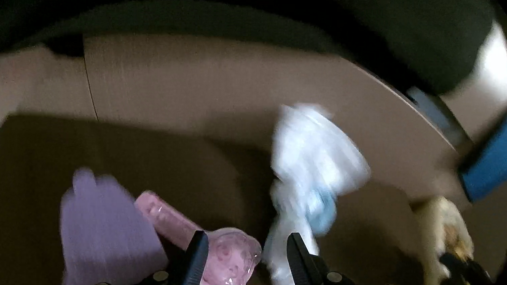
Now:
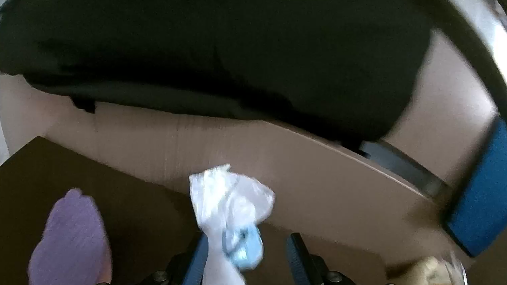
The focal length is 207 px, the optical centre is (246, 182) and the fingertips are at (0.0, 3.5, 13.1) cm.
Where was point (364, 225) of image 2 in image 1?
[401, 164]
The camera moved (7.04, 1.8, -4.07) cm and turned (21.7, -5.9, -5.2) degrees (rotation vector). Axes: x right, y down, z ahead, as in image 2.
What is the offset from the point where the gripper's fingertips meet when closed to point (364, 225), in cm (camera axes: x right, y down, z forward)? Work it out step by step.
In image 1: (401, 164)
Lens distortion: too large to triangulate
Depth ≈ 22.0 cm
Right of the camera ≈ 14.4 cm
Down from the camera ≈ 5.3 cm
Offset = (right, down, depth) − fingertips = (14.4, 5.3, 22.0) − (0.0, 3.5, 13.1) = (14.4, 1.8, 8.9) cm
Would the fingertips close on that exact spot? no
